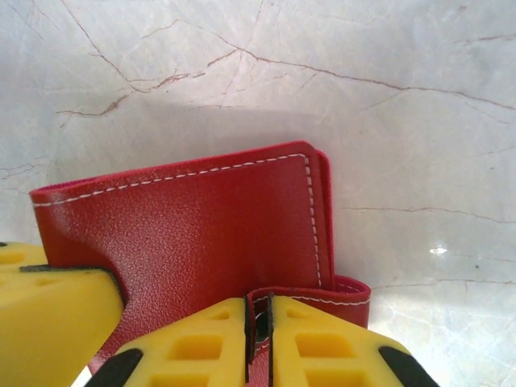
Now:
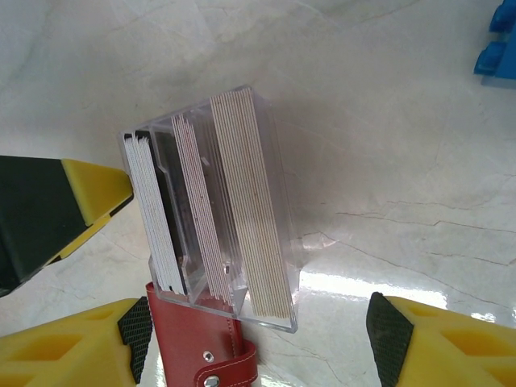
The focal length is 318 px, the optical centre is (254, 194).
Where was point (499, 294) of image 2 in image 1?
out of view
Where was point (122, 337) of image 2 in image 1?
on the gripper
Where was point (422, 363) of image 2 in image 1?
on the gripper
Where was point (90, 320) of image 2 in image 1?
on the gripper
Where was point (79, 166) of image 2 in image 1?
moved
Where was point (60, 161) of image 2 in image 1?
moved
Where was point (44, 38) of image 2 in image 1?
out of view
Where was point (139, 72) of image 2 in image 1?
out of view
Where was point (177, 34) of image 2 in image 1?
out of view
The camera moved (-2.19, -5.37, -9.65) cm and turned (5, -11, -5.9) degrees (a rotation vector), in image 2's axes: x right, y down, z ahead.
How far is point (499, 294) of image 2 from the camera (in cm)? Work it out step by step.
Same point in image 1: out of view, so can't triangulate
Estimated depth ≈ 15.0 cm
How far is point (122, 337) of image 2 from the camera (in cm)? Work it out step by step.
Same point in image 1: it moves with the camera, so can't triangulate
Estimated depth ≈ 7.7 cm
